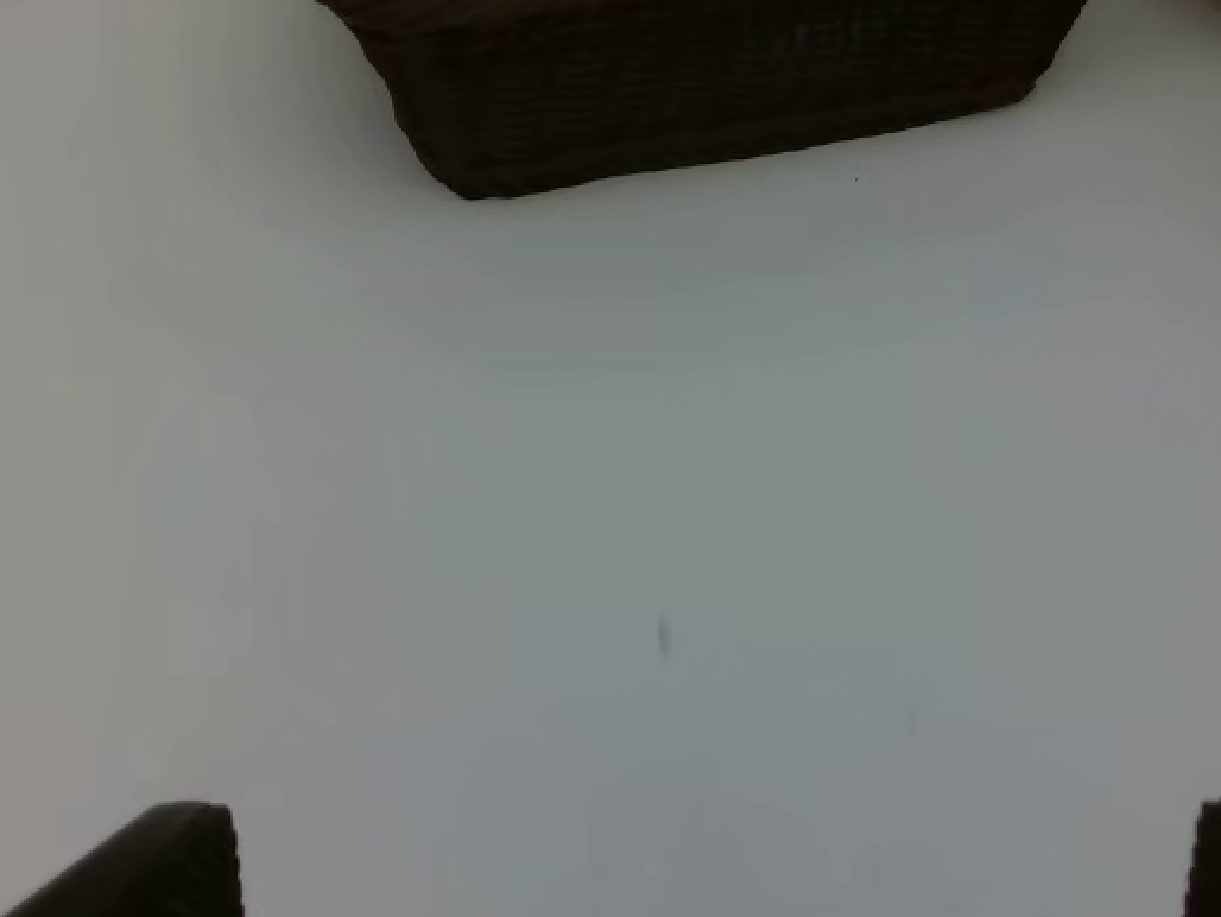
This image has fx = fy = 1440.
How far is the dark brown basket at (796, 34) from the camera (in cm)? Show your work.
Real size ≈ 24.7 cm
Edges: (369, 57), (1053, 57)
Size in pixels = 1053 - 369 = 684 px
Distance = focal length · real size / size in pixels = 1440 · 24.7 / 684 = 52.0 cm
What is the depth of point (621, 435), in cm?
46.7
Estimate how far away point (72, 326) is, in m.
0.492
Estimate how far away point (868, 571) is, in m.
0.435
